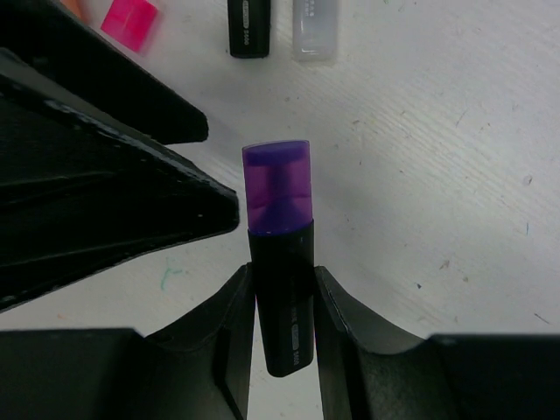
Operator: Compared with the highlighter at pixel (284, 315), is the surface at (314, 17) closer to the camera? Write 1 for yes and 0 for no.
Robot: 0
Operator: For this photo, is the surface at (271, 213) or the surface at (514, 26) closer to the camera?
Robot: the surface at (271, 213)
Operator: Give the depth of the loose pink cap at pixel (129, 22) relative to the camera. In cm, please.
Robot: 21.0 centimeters
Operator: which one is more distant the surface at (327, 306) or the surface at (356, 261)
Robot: the surface at (356, 261)
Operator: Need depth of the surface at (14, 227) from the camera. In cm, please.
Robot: 8.0 centimeters
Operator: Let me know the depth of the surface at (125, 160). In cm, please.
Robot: 8.3 centimeters
